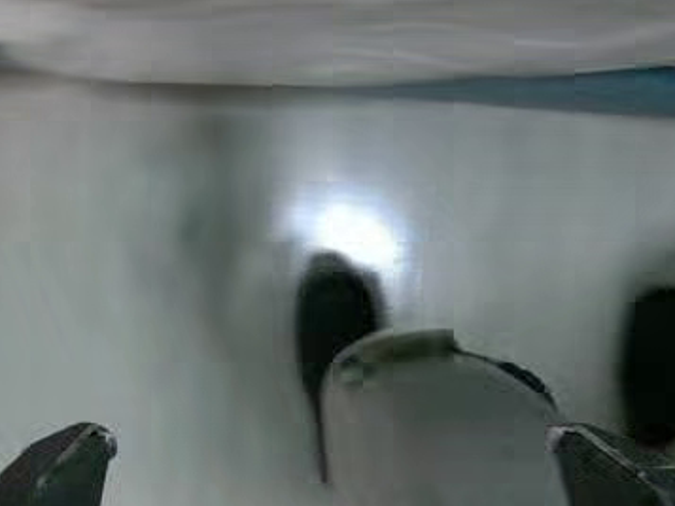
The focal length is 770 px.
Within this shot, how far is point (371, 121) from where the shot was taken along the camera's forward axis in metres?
0.654

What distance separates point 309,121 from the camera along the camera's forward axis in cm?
65.4

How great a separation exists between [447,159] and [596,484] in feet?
1.861

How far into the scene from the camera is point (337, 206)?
65.6cm

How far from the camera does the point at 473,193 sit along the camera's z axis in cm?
65.4

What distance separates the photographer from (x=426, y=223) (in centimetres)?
65.6

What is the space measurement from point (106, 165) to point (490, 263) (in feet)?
1.091

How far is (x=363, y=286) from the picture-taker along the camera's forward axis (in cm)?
65.2

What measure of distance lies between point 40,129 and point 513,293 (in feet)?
1.380

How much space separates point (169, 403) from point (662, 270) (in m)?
0.427

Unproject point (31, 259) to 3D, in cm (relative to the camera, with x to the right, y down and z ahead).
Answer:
(-26.6, 0.5, 65.3)

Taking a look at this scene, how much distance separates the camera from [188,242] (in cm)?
65.8

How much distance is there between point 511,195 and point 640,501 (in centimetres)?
57.8

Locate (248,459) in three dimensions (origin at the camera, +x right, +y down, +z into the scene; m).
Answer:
(-0.078, 0.182, 0.660)

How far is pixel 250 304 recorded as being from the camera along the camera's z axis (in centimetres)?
65.8

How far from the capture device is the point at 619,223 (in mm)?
652

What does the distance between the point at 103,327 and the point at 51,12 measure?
1.197 ft

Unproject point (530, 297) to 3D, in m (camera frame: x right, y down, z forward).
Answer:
(0.159, 0.038, 0.653)
